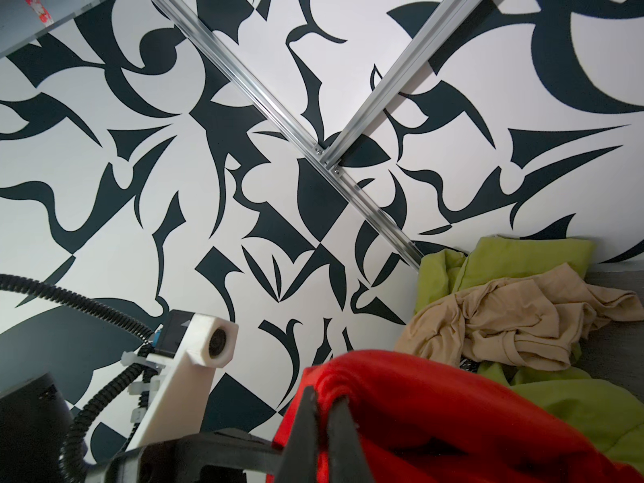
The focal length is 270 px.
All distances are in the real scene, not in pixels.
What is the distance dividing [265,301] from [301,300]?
8.2cm

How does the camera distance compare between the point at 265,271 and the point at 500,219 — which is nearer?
the point at 500,219

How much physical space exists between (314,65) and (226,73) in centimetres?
25.5

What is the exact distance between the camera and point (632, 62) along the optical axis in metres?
0.266

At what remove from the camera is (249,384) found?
0.551m

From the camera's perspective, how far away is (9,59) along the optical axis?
0.492 m

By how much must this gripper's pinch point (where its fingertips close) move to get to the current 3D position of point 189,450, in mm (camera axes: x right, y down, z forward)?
(-70, 53, 50)

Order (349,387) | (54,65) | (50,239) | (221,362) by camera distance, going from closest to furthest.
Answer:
(349,387)
(221,362)
(50,239)
(54,65)

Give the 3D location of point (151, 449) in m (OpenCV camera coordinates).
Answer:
(-0.085, 0.098, 0.134)

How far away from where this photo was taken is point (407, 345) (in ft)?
1.594

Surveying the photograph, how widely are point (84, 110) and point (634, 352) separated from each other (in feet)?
2.983

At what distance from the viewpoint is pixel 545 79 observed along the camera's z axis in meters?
0.315

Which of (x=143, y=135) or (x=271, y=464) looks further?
(x=143, y=135)

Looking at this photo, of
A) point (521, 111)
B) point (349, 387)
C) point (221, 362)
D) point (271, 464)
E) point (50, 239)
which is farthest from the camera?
point (50, 239)

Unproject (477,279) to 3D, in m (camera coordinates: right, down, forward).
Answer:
(0.285, 0.067, 0.490)

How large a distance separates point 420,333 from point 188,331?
1.318 feet

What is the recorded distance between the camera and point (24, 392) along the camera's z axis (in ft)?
0.542

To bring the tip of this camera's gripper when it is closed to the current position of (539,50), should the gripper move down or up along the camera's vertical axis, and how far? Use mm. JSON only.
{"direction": "up", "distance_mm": 250}

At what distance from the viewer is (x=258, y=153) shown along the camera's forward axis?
625 millimetres

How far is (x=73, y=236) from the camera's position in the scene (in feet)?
1.579

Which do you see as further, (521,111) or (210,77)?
(210,77)

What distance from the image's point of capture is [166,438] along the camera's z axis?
16.4 centimetres

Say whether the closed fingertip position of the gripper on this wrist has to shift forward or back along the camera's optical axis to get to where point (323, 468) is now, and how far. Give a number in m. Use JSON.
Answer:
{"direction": "back", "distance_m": 0.022}

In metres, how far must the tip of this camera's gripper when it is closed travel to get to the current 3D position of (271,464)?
0.075

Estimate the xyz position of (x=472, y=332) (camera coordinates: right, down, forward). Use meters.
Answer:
(0.233, 0.133, 0.415)

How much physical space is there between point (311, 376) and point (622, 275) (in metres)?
0.494

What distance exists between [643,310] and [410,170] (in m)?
0.367
